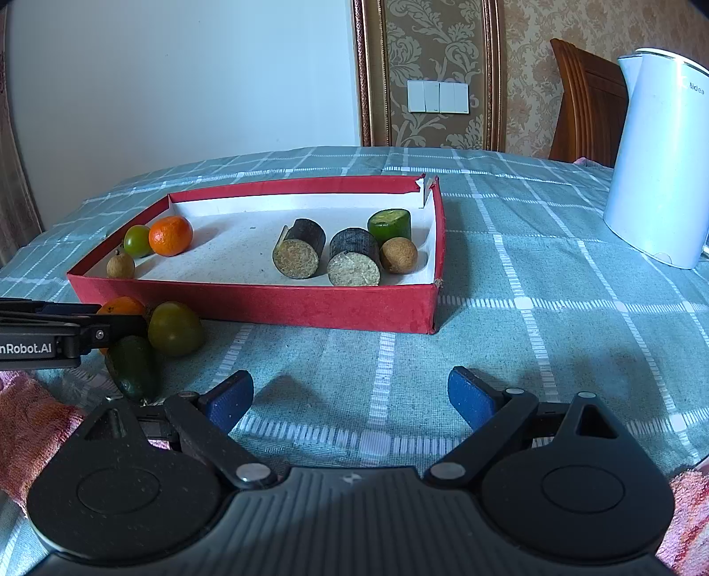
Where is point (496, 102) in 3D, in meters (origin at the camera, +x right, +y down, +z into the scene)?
(0.413, -0.549, 0.761)

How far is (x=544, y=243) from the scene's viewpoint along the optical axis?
0.873 feet

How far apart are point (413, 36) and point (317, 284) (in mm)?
793

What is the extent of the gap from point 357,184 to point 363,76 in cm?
56.7

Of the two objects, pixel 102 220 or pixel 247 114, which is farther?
pixel 247 114

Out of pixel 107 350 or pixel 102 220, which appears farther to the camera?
pixel 102 220

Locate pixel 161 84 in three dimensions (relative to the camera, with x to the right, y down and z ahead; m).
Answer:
(-0.558, -0.617, 0.704)

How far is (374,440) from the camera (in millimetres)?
138

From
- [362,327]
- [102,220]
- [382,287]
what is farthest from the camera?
[102,220]

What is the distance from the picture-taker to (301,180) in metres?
0.34

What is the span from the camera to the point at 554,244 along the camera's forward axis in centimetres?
26.3

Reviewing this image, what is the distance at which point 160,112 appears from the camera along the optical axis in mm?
754

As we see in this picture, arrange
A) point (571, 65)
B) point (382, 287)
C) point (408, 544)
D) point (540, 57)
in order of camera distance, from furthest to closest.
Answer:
point (540, 57), point (571, 65), point (382, 287), point (408, 544)

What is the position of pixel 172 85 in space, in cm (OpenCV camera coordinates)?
(-52.1, -61.0, 71.3)

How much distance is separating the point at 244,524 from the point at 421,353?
14.6 centimetres

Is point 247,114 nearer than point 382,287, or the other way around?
point 382,287

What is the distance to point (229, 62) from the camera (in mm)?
703

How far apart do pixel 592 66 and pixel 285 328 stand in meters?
1.21

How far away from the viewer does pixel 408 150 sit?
22.38 inches

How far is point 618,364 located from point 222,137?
1.00m

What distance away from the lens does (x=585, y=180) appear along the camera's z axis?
44.3cm

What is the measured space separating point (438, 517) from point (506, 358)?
0.467 ft

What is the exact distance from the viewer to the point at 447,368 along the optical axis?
0.17m
